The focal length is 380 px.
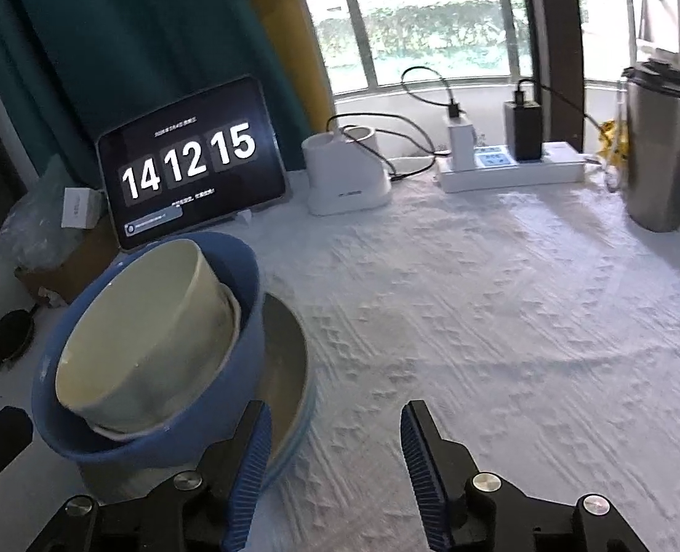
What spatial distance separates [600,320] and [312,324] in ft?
0.75

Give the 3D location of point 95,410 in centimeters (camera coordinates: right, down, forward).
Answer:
(-11.2, 5.9, 13.9)

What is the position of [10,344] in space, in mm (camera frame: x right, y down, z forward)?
(-442, 79, 357)

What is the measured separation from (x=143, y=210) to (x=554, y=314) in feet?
1.58

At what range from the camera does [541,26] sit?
40.5 centimetres

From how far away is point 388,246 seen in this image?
36.3cm

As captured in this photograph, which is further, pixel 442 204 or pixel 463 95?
pixel 463 95

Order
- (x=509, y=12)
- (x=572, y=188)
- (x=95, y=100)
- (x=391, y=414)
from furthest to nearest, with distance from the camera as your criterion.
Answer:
(x=509, y=12), (x=95, y=100), (x=572, y=188), (x=391, y=414)

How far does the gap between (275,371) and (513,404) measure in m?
0.16

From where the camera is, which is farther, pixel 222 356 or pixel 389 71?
pixel 389 71

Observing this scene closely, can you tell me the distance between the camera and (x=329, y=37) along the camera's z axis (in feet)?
5.47

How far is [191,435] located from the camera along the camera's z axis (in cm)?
15.0

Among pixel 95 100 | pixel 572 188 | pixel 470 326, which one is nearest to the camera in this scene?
pixel 470 326

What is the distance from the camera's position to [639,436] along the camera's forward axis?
16.3cm

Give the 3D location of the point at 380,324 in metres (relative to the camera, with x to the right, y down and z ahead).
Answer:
(0.031, 0.037, 0.290)

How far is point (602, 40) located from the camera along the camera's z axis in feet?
4.58

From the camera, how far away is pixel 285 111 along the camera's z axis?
0.46 metres

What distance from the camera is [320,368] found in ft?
0.88

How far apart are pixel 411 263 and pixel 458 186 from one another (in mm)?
140

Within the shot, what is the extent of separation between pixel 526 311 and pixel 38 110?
2.327ft

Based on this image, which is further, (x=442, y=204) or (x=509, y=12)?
(x=509, y=12)

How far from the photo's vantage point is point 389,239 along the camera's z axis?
0.37 m

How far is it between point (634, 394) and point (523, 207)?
237 millimetres
